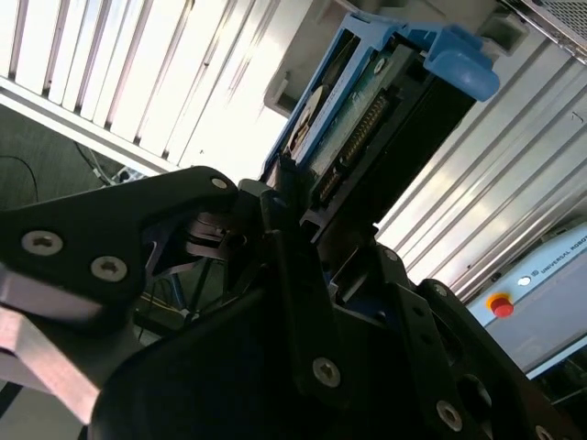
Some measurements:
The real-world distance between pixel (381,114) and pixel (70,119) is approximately 49 cm.
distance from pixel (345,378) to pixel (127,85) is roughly 47 cm
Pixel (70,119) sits 46 cm from the camera.
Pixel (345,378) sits 7 cm from the camera.
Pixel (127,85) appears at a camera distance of 44 cm.
